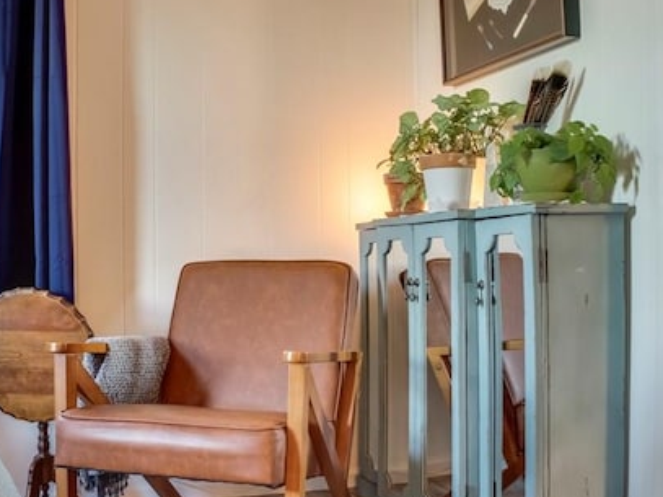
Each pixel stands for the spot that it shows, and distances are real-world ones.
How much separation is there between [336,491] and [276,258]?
0.89 meters

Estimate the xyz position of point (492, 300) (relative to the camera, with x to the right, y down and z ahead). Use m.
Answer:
(0.41, 0.13, 2.01)

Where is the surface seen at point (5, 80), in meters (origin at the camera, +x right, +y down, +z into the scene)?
(-1.03, -0.53, 2.39)

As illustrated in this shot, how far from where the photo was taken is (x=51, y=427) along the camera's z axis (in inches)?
102

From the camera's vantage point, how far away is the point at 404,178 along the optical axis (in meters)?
2.54

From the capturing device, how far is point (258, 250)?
110 inches

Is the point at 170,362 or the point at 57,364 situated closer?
the point at 57,364

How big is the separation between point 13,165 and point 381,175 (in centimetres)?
130

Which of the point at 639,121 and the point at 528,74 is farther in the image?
the point at 528,74

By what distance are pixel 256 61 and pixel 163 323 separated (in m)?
0.99

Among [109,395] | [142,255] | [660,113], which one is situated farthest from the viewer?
[142,255]

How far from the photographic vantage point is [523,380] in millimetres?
1907

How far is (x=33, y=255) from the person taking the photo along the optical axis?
2479mm

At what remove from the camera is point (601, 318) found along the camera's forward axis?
6.27 feet

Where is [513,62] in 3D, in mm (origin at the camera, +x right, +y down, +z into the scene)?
(564, -575, 2399)

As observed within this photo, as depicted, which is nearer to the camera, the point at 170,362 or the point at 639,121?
the point at 639,121

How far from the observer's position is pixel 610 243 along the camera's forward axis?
1917 millimetres

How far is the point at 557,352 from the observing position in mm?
1864

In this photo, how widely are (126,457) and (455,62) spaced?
1.68 metres

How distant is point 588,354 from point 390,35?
1.54 metres

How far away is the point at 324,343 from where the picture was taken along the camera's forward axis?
2.34m

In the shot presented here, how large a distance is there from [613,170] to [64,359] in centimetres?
148

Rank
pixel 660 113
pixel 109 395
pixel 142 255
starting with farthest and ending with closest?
pixel 142 255 → pixel 109 395 → pixel 660 113
